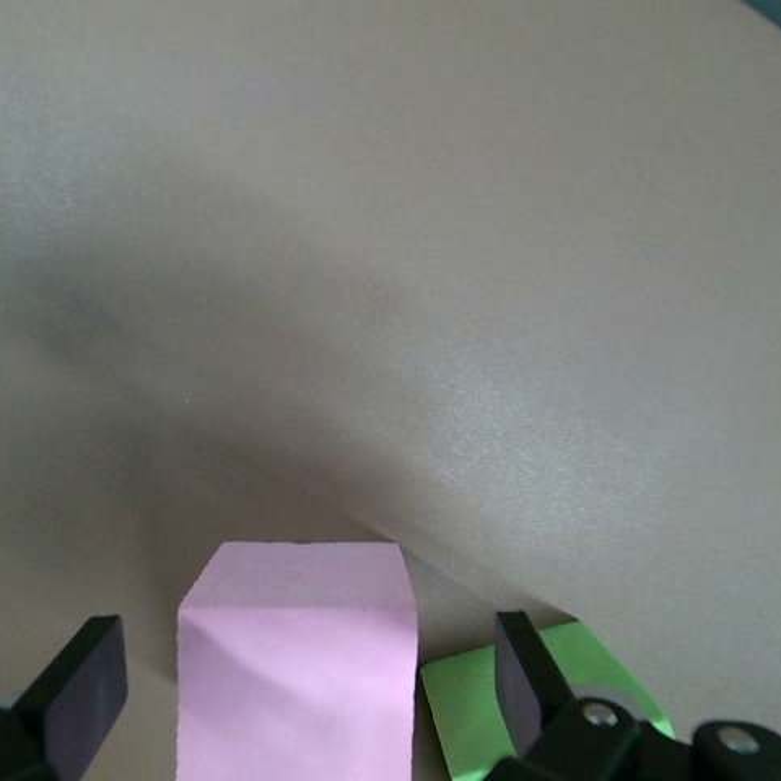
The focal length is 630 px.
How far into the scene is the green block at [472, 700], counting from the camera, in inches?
7.7 inches
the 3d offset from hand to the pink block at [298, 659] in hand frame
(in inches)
left 0.1 inches / down 0.3 inches / back 0.1 inches
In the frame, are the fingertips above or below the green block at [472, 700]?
above
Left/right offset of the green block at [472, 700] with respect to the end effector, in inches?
right 1.9 inches
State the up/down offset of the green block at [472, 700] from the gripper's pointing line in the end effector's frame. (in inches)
down 1.6 inches
